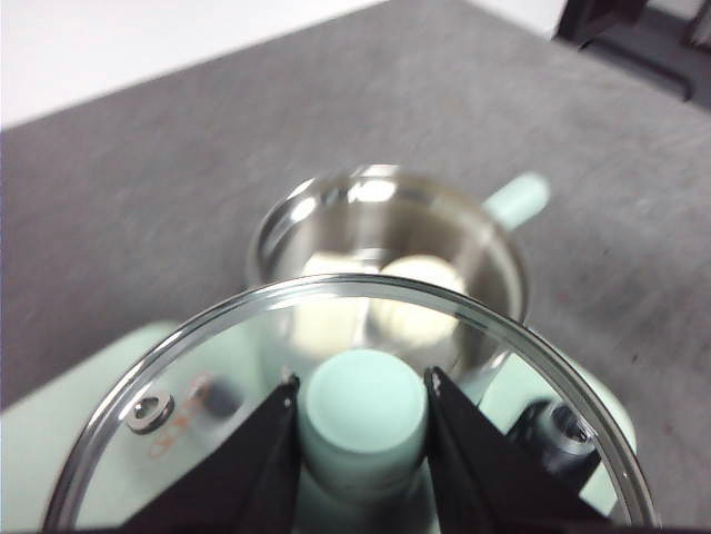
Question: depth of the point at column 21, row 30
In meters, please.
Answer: 0.496 meters

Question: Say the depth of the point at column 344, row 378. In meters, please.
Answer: 0.106 meters

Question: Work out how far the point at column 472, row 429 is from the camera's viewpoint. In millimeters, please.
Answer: 100 millimeters

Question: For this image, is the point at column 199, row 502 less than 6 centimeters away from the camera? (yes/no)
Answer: No

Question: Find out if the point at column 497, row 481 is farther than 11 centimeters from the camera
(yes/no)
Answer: No

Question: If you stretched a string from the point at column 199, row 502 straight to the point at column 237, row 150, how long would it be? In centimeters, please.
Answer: 51.0 centimeters

